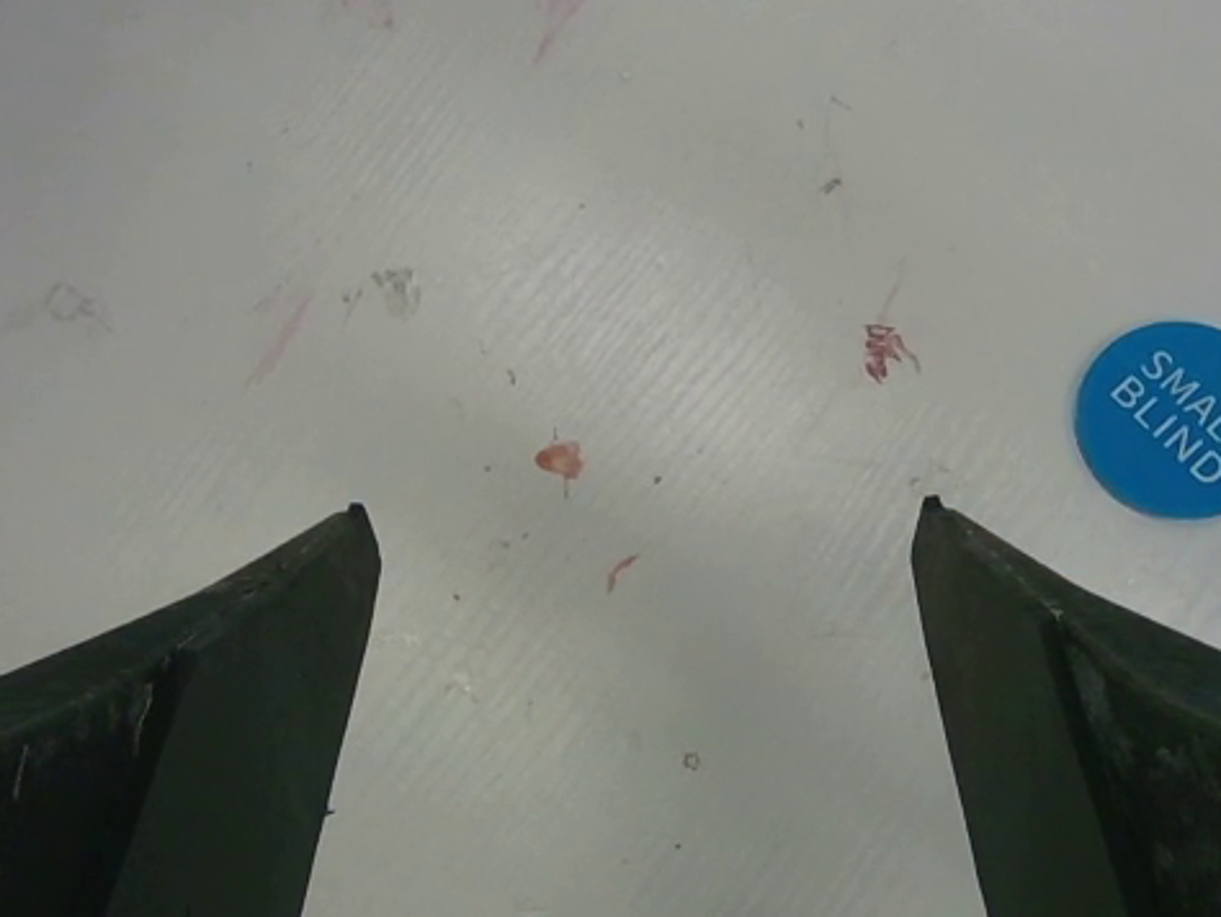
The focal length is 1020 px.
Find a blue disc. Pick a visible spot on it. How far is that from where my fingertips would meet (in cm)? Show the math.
Where the fingertips would meet: pixel (643, 538), depth ≈ 14.9 cm
Blue disc: pixel (1183, 413), depth ≈ 25.2 cm
Forward = object depth - fingertip depth = 25.2 - 14.9 = 10.3 cm
Right of the fingertips ≈ 13.1 cm
Down from the fingertips ≈ -1.7 cm
Total distance = sqrt(forward^2 + right^2 + down^2) = sqrt(10.3^2 + 13.1^2 + (-1.7)^2) = 16.8 cm
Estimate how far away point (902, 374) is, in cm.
26.8
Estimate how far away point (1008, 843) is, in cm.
11.0
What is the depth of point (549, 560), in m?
0.273
